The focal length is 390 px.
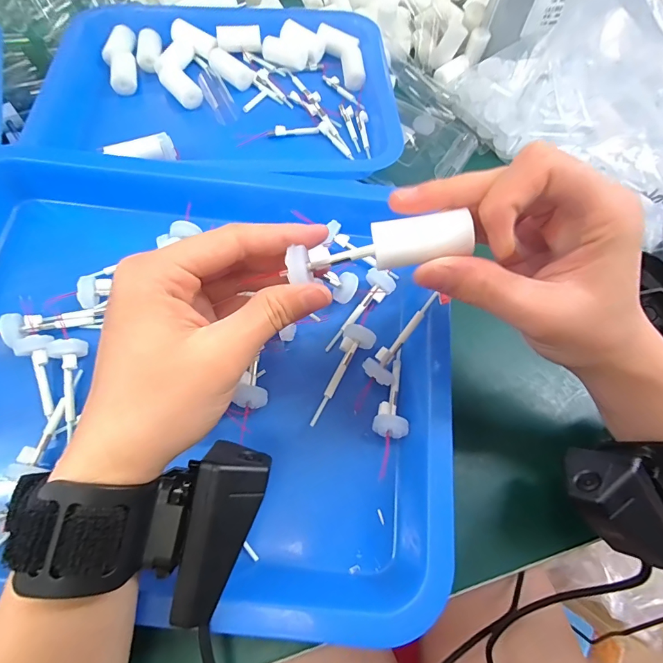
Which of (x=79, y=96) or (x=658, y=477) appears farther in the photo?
(x=79, y=96)

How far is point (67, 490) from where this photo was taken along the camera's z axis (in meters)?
0.13

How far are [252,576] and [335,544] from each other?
0.05m

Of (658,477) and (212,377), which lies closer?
(212,377)

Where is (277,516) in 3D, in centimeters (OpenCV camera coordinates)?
(-3.1, 10.7, 22.4)

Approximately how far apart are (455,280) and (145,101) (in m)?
0.34

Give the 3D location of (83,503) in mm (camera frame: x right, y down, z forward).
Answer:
(-84, 59, 132)

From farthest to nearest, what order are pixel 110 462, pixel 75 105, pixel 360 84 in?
pixel 360 84
pixel 75 105
pixel 110 462

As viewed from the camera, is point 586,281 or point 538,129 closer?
point 586,281

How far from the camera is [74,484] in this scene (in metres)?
0.14

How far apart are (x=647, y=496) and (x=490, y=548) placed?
3.31 inches

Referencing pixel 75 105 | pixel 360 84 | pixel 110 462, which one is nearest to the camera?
pixel 110 462

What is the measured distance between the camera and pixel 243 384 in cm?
23.1

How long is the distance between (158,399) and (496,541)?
8.07 inches

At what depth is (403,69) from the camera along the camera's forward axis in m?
0.41

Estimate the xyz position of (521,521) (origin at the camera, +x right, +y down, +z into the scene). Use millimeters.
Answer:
(113, 113, 232)

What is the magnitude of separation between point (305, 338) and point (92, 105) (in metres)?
0.28

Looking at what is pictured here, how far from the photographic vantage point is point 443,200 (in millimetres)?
157

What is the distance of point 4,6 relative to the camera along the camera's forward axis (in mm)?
421

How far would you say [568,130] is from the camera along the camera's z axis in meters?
0.33

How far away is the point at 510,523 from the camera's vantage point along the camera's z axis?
0.760ft

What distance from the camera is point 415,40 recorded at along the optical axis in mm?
422

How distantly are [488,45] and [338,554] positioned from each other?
1.599 feet
